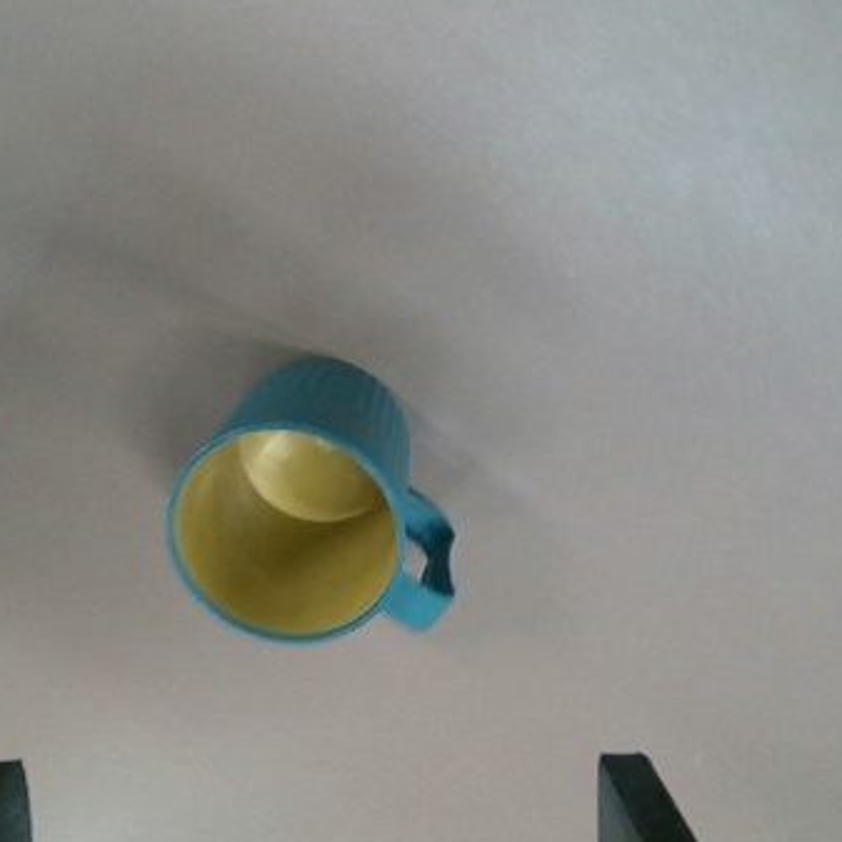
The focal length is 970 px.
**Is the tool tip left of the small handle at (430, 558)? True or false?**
true

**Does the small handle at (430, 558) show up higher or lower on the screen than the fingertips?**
The small handle at (430, 558) is higher in the picture.

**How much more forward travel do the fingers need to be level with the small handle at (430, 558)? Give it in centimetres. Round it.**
I'd say 23 cm.

